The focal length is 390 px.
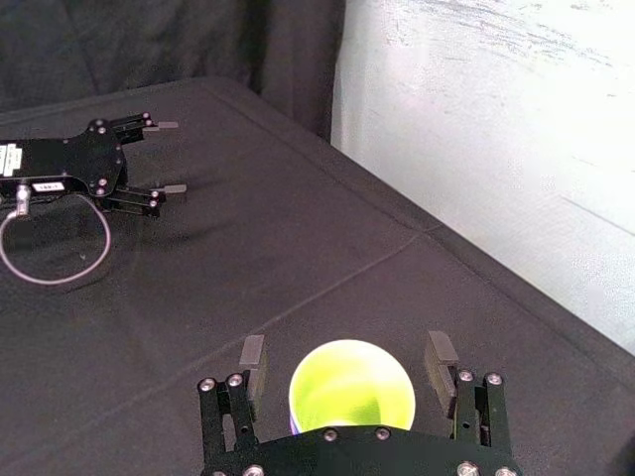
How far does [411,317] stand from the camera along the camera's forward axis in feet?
1.187

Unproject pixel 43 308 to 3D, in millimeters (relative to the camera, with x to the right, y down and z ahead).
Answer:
(-254, 59, 353)

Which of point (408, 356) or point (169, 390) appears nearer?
point (169, 390)

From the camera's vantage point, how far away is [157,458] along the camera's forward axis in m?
0.266

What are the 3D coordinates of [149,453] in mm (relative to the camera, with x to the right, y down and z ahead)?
(-119, 145, 267)

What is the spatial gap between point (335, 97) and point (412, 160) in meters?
0.286

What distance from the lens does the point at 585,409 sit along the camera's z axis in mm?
302

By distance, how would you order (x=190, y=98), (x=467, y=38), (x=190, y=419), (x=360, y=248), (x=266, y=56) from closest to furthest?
(x=190, y=419) < (x=360, y=248) < (x=467, y=38) < (x=190, y=98) < (x=266, y=56)

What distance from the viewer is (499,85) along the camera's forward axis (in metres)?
0.617

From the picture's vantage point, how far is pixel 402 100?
0.803 meters

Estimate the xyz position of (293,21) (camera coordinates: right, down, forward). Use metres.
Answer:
(-0.056, -0.441, 0.767)

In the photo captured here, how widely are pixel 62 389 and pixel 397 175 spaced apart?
2.497 ft

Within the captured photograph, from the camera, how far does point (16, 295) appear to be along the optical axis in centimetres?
36.3

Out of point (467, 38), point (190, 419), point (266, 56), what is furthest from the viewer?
point (266, 56)

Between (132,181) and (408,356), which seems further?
(132,181)

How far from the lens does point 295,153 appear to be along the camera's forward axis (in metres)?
0.573

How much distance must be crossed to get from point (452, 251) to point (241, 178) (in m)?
0.284

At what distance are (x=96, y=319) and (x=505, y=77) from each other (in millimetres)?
642

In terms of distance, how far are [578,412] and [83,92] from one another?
0.828 m

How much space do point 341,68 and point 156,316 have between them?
0.778 m

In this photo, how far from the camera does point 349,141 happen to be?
100.6cm

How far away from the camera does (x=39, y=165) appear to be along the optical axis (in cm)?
32.1
